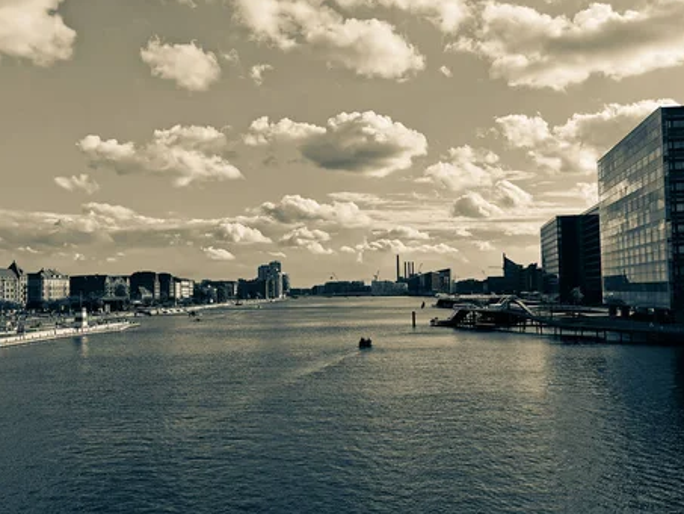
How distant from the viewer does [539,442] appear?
53092mm

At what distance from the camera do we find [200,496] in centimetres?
4171

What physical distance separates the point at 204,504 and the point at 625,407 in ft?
155

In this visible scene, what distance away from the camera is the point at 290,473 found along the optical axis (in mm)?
45725

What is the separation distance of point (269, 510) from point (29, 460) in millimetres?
23764

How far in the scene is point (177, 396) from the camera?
3063 inches

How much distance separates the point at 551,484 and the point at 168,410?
4341 centimetres

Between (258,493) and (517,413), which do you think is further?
(517,413)

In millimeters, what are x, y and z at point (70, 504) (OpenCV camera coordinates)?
(-17993, 16386, 40892)

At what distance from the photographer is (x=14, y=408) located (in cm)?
7147

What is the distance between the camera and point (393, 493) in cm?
4153

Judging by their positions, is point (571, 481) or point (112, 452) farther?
point (112, 452)

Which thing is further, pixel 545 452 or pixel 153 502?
pixel 545 452

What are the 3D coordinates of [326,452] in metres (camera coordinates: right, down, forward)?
(-1.24, 16.28, 50.91)

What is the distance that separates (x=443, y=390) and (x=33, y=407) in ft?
162

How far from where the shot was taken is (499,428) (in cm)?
5816

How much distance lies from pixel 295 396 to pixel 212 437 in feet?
65.5

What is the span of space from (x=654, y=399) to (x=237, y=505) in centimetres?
5174

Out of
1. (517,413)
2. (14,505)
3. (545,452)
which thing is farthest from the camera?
(517,413)

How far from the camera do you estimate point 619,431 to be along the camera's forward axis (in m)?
55.6

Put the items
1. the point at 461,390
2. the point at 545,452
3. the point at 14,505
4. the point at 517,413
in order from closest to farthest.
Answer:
the point at 14,505
the point at 545,452
the point at 517,413
the point at 461,390

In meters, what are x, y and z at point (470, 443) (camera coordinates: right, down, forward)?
(11.12, 16.18, 52.86)

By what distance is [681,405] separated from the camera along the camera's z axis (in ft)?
215
